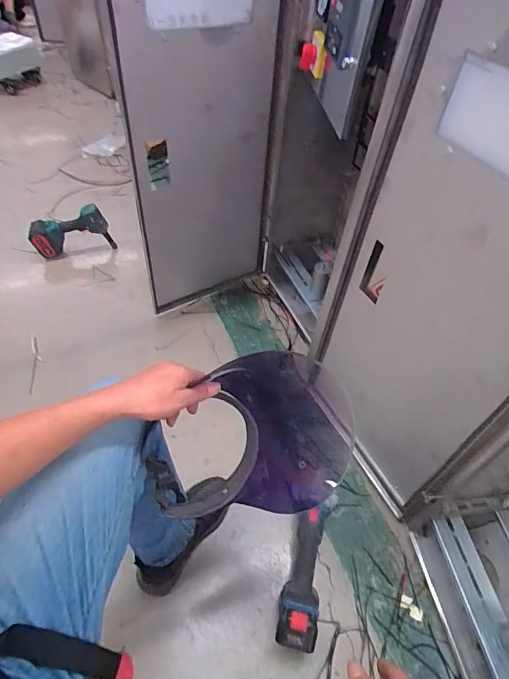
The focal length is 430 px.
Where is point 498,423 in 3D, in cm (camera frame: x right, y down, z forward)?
(39.3, 13.5, 69.2)

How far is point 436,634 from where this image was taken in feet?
2.895

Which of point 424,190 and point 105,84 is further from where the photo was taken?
point 105,84

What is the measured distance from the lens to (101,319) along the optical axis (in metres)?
1.431

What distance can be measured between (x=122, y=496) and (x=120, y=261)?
3.632 feet

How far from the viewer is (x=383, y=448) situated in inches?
40.49

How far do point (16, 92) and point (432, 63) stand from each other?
2495 mm

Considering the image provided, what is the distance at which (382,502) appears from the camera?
1040mm

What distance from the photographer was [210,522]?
0.982 metres

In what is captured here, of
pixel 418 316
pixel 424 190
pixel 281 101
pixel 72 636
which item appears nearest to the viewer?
pixel 72 636

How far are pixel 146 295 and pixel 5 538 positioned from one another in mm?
999

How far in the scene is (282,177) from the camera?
1.476 metres

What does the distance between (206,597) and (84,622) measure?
453 mm

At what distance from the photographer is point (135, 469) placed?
0.603 metres

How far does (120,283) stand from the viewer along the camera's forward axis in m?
1.479

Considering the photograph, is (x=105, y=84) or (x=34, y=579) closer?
(x=34, y=579)

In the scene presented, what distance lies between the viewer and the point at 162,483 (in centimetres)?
63.2

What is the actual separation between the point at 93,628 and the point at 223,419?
2.283ft

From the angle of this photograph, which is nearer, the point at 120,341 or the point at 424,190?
the point at 424,190

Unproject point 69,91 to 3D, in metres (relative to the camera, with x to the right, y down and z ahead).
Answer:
(-1.003, -1.339, 2.325)

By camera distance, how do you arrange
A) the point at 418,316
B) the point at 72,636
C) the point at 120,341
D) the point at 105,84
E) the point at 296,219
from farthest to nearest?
the point at 105,84 → the point at 296,219 → the point at 120,341 → the point at 418,316 → the point at 72,636

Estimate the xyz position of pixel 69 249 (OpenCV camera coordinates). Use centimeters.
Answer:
(-67.0, -32.5, 155.3)

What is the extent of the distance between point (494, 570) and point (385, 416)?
419 mm
